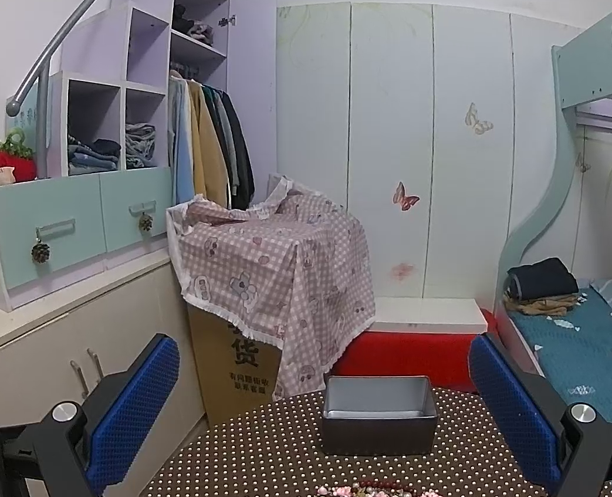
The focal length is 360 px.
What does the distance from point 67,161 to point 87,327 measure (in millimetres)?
449

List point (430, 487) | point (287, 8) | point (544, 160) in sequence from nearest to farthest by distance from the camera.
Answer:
point (430, 487) → point (544, 160) → point (287, 8)

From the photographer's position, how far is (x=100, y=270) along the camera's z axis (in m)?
0.977

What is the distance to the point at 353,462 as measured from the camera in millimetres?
406

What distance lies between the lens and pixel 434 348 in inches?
56.36

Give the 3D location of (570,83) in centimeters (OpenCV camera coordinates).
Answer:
(116.8, -73.3, 117.6)

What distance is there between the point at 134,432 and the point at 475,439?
486mm

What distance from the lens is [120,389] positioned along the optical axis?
0.082 meters

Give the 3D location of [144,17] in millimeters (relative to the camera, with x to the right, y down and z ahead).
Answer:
(-605, -829, 1030)

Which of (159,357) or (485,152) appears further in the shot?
(485,152)

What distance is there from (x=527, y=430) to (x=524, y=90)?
1.826 metres

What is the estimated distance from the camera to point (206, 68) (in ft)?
5.401

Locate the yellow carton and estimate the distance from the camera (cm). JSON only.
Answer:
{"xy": [243, 365], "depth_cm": 122.6}

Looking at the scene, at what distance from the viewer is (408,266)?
1.740 m

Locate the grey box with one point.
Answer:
(378, 415)

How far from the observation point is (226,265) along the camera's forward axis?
3.679ft

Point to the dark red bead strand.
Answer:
(384,494)

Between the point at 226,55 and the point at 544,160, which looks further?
the point at 226,55

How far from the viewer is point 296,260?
1.048m

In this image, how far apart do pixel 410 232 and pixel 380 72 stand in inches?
31.06
